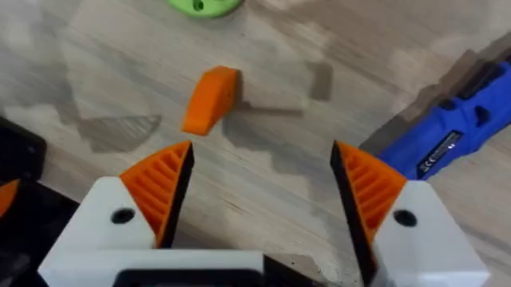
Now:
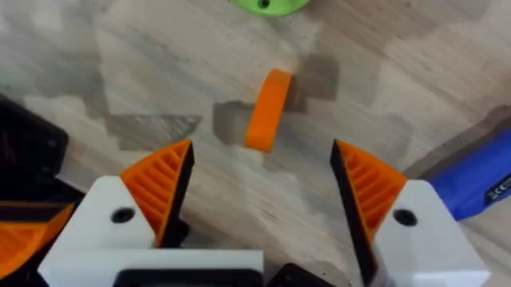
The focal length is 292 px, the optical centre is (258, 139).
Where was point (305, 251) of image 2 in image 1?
[272, 239]
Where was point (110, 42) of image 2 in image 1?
[74, 53]
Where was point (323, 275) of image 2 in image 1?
[293, 265]
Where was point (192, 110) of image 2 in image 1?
[152, 110]
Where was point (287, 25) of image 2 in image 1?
[225, 24]
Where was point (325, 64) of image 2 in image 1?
[265, 59]
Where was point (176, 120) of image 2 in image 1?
[140, 121]
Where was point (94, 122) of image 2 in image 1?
[68, 127]
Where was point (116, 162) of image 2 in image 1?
[91, 164]
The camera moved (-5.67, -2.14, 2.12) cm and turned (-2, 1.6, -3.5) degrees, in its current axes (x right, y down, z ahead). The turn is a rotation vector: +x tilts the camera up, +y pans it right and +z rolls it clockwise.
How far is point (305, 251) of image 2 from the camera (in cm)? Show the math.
Match in image 1: (272, 239)
Lens distortion: small
Without the rotation = (272, 239) rotated by (2, -1.6, 3.5) degrees = (258, 228)
Shift in x = 258 − 305 = -47 px
Pixels from centre = 258 − 258 = 0 px
Depth = (focal length × move right − pixels from centre × move ahead) ÷ shift = (292 × (-5.67) − 0 × 2.12) ÷ (-47) = (-1655.64 − 0) ÷ (-47) = -1655.64 ÷ (-47) = 35.2 cm
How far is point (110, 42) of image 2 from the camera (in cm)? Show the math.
Match in image 1: (74, 53)
Lens distortion: small
Without the rotation = (74, 53) rotated by (2, -1.6, 3.5) degrees = (66, 28)
Shift in x = 66 − 110 = -44 px
Pixels from centre = 66 − 258 = -192 px
Depth = (focal length × move right − pixels from centre × move ahead) ÷ shift = (292 × (-5.67) − (-192) × 2.12) ÷ (-44) = (-1655.64 − (-407.04)) ÷ (-44) = -1248.6 ÷ (-44) = 28.4 cm
